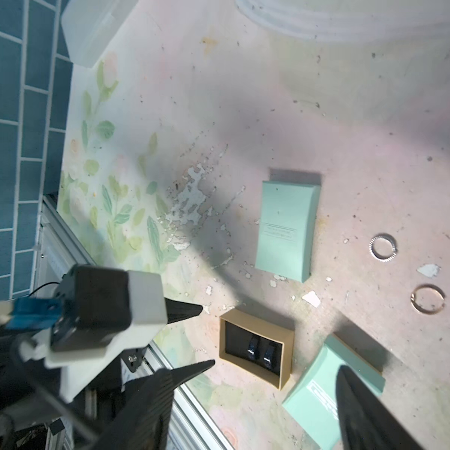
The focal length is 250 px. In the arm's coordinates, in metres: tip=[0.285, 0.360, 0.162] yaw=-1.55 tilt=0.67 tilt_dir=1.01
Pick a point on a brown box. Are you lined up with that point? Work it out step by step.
Brown box: pixel (251, 324)
Spot straight below the gripper: (344, 279)
Error right in the picture ≈ -0.086 m
Error up in the picture ≈ -0.056 m
Picture right, in the arm's axes = (cos(yaw), sin(yaw)) = (cos(-1.55), sin(-1.55)) = (0.021, -1.000)
Picture up, in the arm's axes = (-sin(yaw), cos(yaw)) = (1.000, 0.021)
Move = error right × picture right + error up × picture up = -0.086 × (0.021, -1.000) + (-0.056) × (1.000, 0.021) = (-0.058, 0.085) m
New position = tip + move = (0.285, 0.360) + (-0.058, 0.085) = (0.227, 0.445) m
Length of the move = √((-0.058)² + 0.085²) = 0.103 m
Lined up (within 0.02 m)? 0.103 ≥ 0.02, so no
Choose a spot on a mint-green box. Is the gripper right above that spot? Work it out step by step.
Mint-green box: pixel (309, 404)
Spot straight below the gripper: (344, 279)
Error right in the picture ≈ -0.018 m
Error up in the picture ≈ -0.100 m
Picture right, in the arm's axes = (cos(yaw), sin(yaw)) = (cos(-1.55), sin(-1.55)) = (0.021, -1.000)
Picture up, in the arm's axes = (-sin(yaw), cos(yaw)) = (1.000, 0.021)
Move = error right × picture right + error up × picture up = -0.018 × (0.021, -1.000) + (-0.100) × (1.000, 0.021) = (-0.100, 0.016) m
New position = tip + move = (0.285, 0.360) + (-0.100, 0.016) = (0.185, 0.376) m
Length of the move = √((-0.100)² + 0.016²) = 0.101 m
Lined up (within 0.02 m)? 0.101 ≥ 0.02, so no
